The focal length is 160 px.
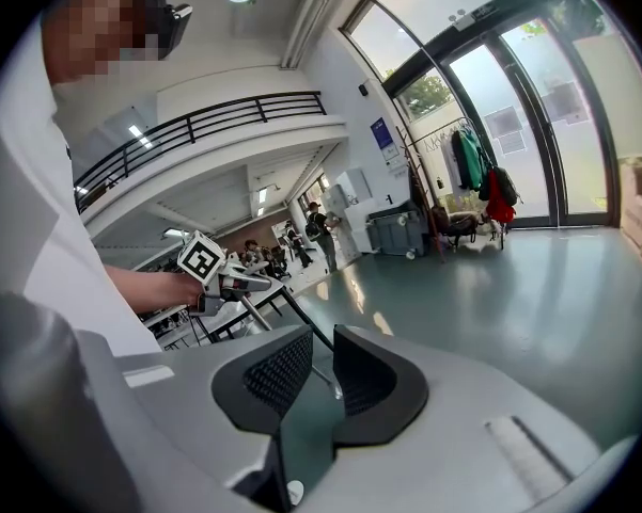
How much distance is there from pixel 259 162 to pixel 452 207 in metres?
3.617

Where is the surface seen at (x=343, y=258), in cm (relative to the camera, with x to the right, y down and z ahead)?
(57.5, 5.6, 409.7)

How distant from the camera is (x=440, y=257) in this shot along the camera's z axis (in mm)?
1762

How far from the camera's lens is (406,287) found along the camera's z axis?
1.605m

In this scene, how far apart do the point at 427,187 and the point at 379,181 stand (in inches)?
34.10

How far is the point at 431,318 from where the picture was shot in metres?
1.073

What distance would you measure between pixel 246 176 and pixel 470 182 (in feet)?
12.732

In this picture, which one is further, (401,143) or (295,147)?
(295,147)

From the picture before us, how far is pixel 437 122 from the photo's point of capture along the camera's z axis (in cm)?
149.0

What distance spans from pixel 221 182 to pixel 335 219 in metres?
2.660

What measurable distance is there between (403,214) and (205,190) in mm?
3794

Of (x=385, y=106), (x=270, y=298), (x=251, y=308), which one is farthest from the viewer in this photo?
(x=385, y=106)

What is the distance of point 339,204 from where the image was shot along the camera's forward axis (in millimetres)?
3382

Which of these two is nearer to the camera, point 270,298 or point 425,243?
point 270,298

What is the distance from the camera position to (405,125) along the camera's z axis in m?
1.873

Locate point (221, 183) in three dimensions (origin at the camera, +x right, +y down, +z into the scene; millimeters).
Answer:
(-2150, -1538, 2965)

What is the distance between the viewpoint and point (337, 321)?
1618 mm

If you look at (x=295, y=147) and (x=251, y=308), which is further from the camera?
(x=295, y=147)

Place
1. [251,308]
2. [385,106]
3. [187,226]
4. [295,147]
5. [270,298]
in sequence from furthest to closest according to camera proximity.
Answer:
[187,226] > [295,147] > [385,106] > [270,298] > [251,308]

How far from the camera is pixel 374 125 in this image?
209.2 centimetres

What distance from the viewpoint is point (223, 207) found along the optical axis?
13.848 feet

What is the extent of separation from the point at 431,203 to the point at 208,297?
112.08 inches

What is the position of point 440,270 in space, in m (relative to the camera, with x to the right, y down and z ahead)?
(1.331, 0.169, 1.545)
